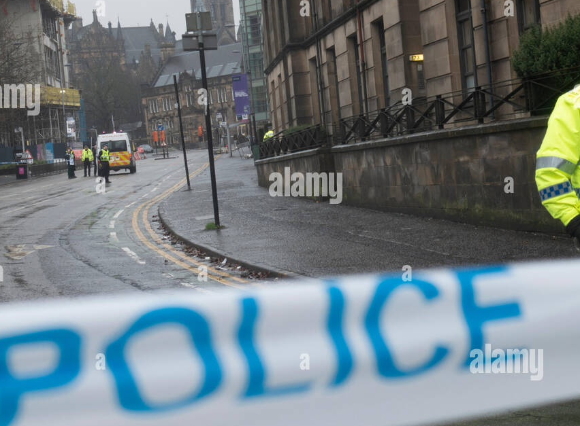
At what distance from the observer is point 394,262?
1273 cm

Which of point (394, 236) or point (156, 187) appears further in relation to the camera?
point (156, 187)

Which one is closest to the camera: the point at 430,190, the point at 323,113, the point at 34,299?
the point at 34,299

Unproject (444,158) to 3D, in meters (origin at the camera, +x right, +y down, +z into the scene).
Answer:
(2.79, -0.98, 16.80)

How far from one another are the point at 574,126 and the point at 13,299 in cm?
887

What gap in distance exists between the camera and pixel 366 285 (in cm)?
573

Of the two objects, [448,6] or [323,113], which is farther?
[323,113]

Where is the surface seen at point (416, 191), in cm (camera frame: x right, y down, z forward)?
(248, -41, 1813)

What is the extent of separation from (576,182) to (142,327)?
8.12ft

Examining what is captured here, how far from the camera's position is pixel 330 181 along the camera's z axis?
78.0ft

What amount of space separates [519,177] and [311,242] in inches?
142

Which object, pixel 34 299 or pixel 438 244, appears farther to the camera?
pixel 438 244

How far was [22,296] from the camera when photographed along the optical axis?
40.1 feet

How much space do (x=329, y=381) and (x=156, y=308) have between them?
3.48 ft

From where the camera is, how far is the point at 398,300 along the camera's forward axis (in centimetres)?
566

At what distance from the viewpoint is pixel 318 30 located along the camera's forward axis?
3558 cm

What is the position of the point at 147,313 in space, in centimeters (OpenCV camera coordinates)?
(-79, 56, 517)

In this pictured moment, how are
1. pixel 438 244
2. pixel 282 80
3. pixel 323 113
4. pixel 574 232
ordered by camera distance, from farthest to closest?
1. pixel 282 80
2. pixel 323 113
3. pixel 438 244
4. pixel 574 232

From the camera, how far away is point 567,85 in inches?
543

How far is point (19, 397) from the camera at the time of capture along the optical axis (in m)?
4.66

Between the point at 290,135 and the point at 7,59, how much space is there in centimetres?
3615

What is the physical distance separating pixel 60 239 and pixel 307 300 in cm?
1513

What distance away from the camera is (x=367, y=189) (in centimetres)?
2099
